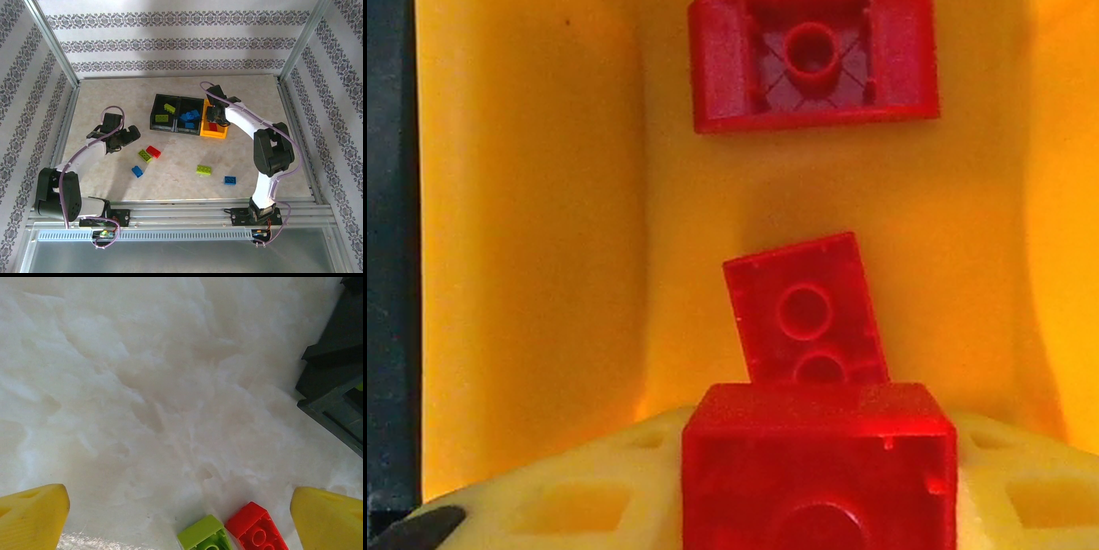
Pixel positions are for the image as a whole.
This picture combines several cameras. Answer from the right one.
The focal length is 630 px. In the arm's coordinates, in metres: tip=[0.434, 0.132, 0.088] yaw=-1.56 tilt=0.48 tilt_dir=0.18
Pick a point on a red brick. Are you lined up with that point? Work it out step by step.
Red brick: at (818, 477)
Going straight down, the gripper lands at: (814, 441)
Error right in the picture ≈ 0.002 m
Error up in the picture ≈ 0.002 m
Picture right, in the arm's axes = (cos(yaw), sin(yaw)) = (cos(-1.56), sin(-1.56)) = (0.011, -1.000)
Picture up, in the arm's axes = (-sin(yaw), cos(yaw)) = (1.000, 0.011)
Move = error right × picture right + error up × picture up = 0.002 × (0.011, -1.000) + 0.002 × (1.000, 0.011) = (0.002, -0.002) m
Target = tip + move = (0.434, 0.132) + (0.002, -0.002) = (0.436, 0.130) m
Distance to move = √(0.002² + (-0.002)²) = 0.003 m
Lined up (within 0.02 m)? 0.003 < 0.02, so yes
